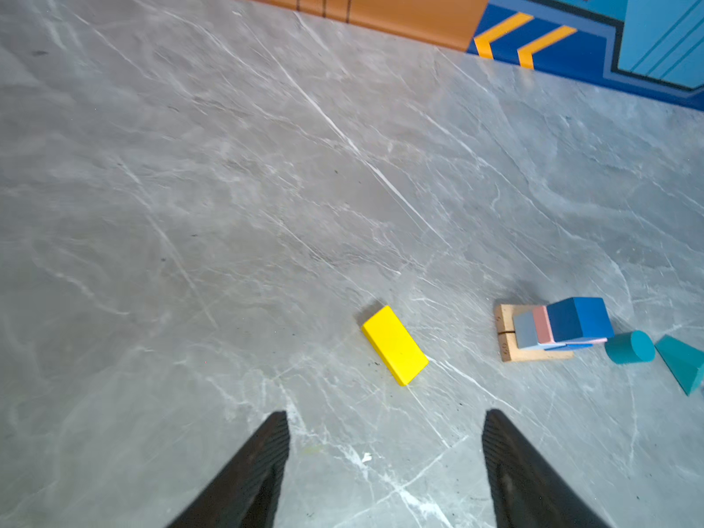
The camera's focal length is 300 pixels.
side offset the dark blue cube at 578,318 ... right 14.9 centimetres
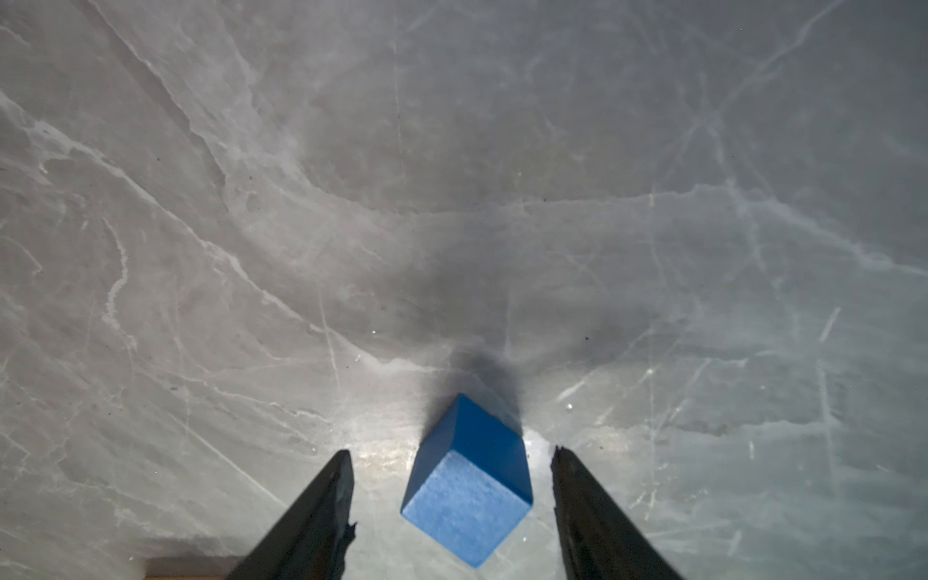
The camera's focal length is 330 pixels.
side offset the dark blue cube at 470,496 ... right 0.6 centimetres
